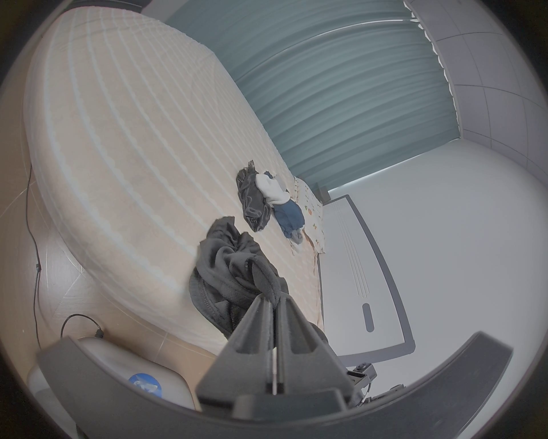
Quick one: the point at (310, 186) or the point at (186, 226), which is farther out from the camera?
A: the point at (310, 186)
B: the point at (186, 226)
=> A
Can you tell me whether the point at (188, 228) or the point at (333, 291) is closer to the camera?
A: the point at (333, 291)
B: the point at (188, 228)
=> B
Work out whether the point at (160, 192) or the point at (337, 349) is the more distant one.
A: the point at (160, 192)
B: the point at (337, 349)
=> B
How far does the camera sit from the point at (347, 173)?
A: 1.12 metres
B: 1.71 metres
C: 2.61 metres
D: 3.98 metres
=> B
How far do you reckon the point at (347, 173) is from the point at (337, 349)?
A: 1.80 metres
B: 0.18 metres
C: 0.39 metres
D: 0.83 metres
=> A
